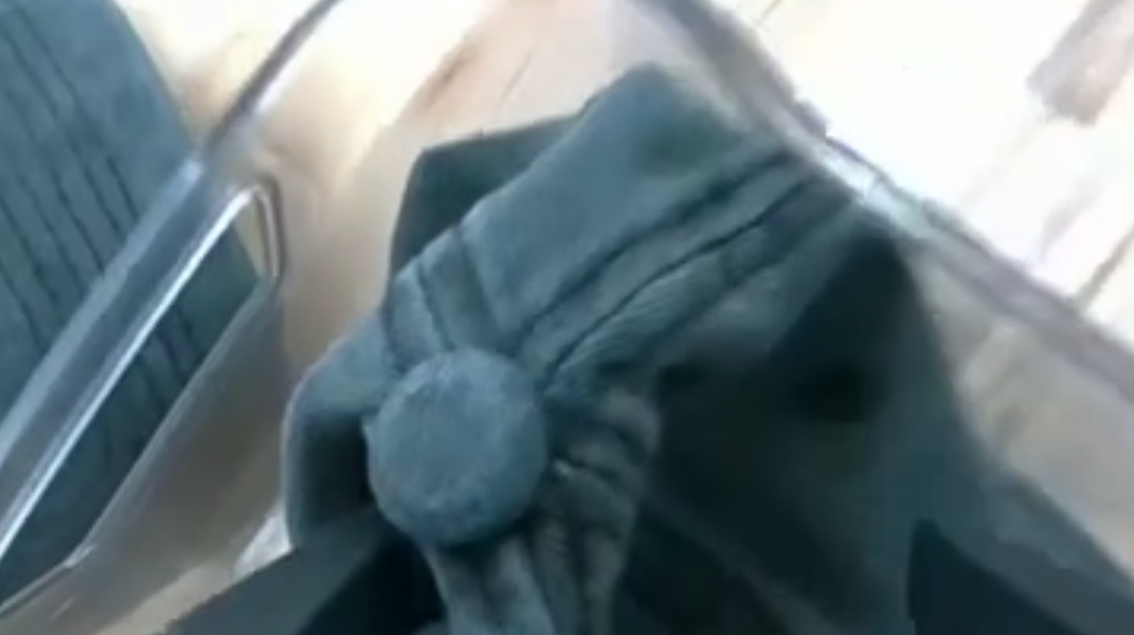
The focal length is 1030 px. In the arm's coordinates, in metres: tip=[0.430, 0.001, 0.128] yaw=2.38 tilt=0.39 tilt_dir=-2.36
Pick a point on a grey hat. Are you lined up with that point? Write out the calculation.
Grey hat: pixel (649, 379)
Going straight down, the gripper lands at: (680, 556)
Offset right in the image: about -0.004 m
Offset up in the image: about 0.019 m
Image right, in the arm's axes = (cos(yaw), sin(yaw)) = (cos(2.38), sin(2.38)) = (-0.724, 0.690)
Image up, in the arm's axes = (-sin(yaw), cos(yaw)) = (-0.690, -0.724)
Move = offset right * image right + offset up * image up = -0.004 * (-0.724, 0.690) + 0.019 * (-0.690, -0.724) = (-0.010, -0.017) m
Goal = tip + move = (0.430, 0.001) + (-0.010, -0.017) = (0.420, -0.016) m
Distance to move = sqrt((-0.010)^2 + (-0.017)^2) = 0.01972 m
Lined up (within 0.02 m)? 0.01972 < 0.02, so yes
